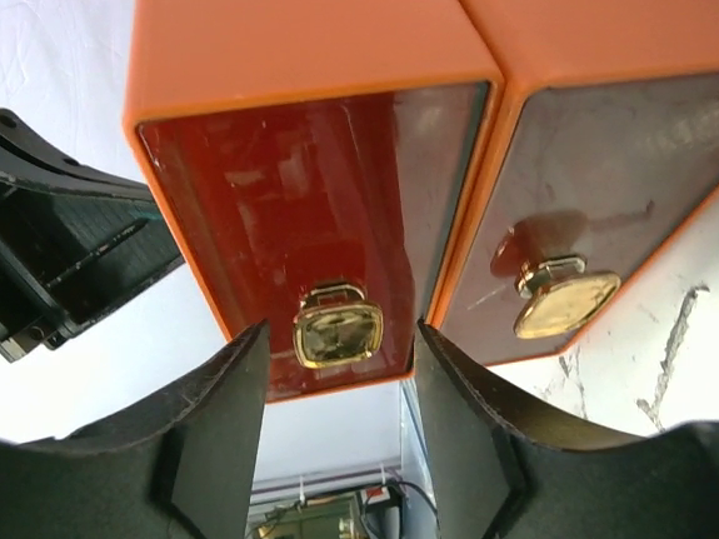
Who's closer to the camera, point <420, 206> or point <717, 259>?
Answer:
point <420, 206>
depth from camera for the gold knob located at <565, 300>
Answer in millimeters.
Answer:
152
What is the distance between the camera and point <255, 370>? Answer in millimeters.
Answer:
124
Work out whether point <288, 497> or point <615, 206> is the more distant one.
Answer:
point <288, 497>
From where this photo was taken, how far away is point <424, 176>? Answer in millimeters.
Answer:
112
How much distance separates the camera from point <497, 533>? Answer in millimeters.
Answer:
70
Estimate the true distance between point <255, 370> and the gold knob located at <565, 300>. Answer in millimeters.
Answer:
96
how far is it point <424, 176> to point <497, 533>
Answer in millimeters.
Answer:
72
